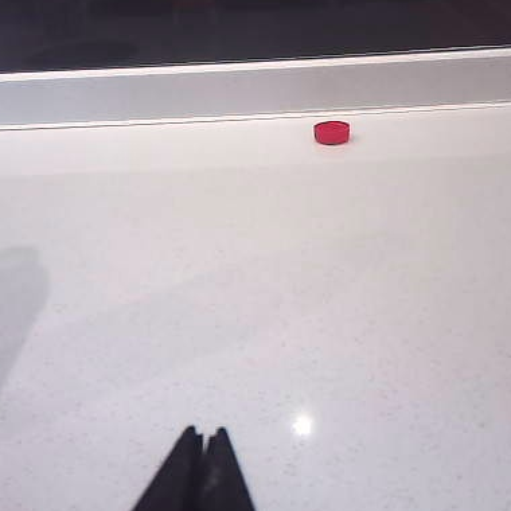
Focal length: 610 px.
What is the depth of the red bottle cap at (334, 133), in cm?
54.4
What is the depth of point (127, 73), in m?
0.630
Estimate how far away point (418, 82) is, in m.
0.628
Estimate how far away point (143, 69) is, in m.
0.634
